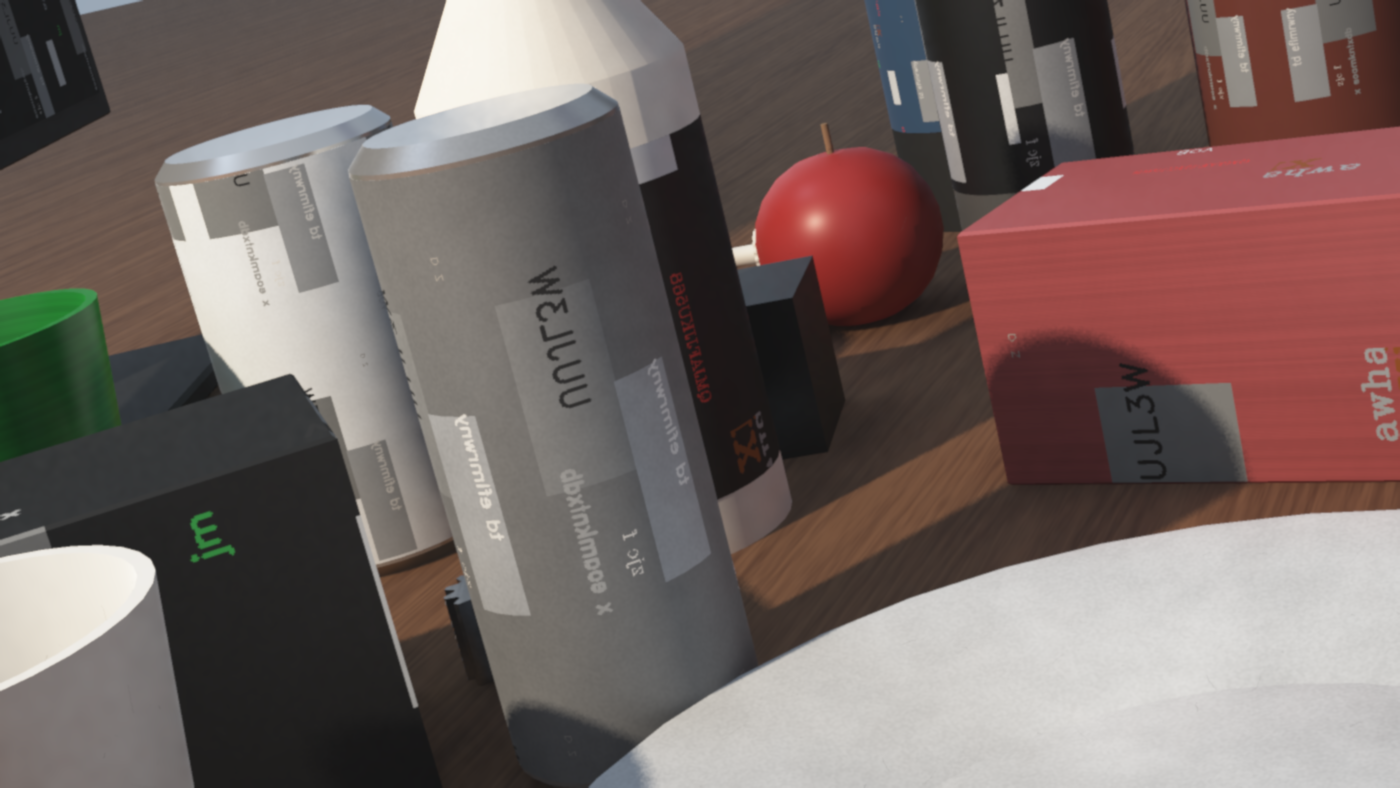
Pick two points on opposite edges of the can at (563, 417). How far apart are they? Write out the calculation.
Physical size ~ 12.7 cm
Edge pixels: (473, 103), (654, 731)
Size in pixels = sqrt((654 - 473)**2 + (731 - 103)**2) = 654 px
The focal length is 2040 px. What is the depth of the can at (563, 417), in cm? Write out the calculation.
Depth = focal length * physical size / size in pixels = 2040 * 12.7 / 654 = 39.6 cm
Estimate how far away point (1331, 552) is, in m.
0.400
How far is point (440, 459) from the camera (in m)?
0.392
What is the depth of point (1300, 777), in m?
0.342
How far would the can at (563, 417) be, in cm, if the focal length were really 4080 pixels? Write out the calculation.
Depth = focal length * physical size / size in pixels = 4080 * 12.7 / 654 = 79.2 cm
